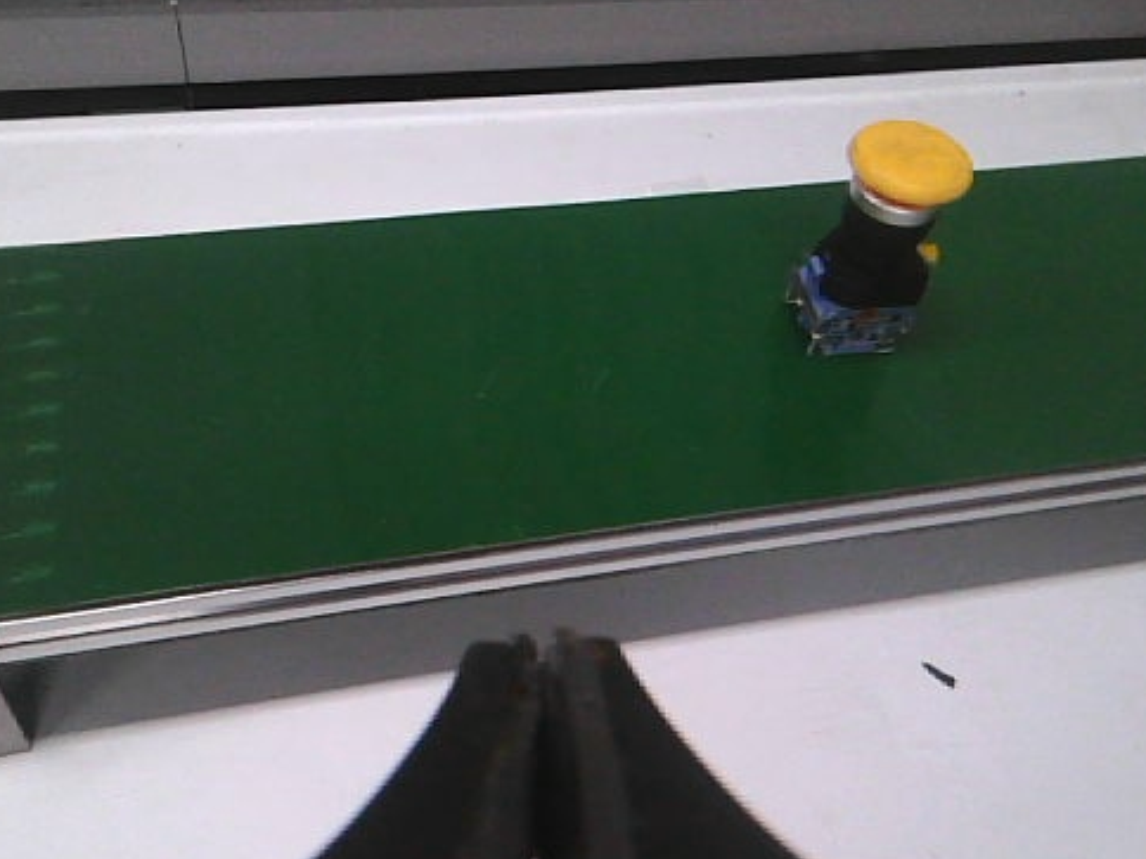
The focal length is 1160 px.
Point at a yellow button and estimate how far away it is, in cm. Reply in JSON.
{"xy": [908, 162], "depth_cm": 35.4}
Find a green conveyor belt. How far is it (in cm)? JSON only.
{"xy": [24, 431], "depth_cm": 35.0}
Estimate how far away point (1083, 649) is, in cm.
41.8
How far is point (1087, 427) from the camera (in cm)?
38.9
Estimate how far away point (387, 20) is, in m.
0.549
